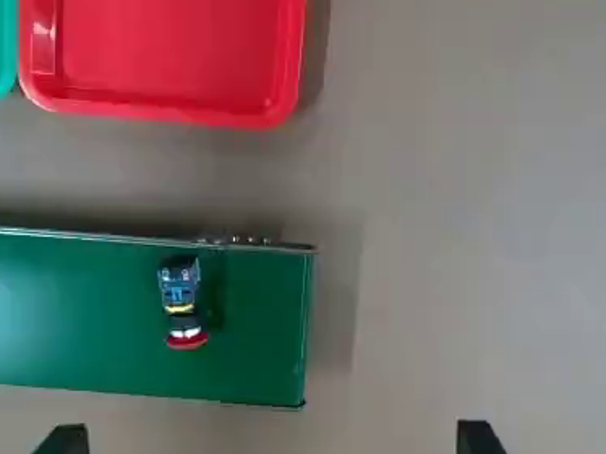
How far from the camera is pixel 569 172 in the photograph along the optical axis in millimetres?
624

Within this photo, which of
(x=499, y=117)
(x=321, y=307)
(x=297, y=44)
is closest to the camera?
(x=297, y=44)

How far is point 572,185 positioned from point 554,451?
29.4 cm

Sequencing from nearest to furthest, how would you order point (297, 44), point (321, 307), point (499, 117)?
1. point (297, 44)
2. point (499, 117)
3. point (321, 307)

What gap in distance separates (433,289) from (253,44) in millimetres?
307

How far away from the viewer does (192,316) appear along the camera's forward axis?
563 mm

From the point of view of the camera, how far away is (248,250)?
0.576 meters

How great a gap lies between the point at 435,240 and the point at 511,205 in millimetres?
85

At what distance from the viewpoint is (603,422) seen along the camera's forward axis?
68.0cm

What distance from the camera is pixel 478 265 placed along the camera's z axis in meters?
0.645

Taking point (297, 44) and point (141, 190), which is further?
point (141, 190)

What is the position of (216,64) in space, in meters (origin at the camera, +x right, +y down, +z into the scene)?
(-0.084, -0.158, 0.606)

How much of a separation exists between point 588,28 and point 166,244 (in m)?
0.453

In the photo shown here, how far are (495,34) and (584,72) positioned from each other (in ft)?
0.315

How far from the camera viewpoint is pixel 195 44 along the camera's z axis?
1.975 ft

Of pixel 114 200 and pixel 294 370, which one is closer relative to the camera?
pixel 294 370

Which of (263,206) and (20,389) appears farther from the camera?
(20,389)

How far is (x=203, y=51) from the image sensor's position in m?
0.603

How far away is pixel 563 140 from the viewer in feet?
2.024

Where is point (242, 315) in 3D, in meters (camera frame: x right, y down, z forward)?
(-0.056, 0.082, 0.590)

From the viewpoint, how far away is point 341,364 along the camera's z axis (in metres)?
0.671

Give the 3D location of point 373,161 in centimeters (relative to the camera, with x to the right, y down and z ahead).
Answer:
(7.1, -6.6, 62.5)

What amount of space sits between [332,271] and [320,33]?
0.239 metres
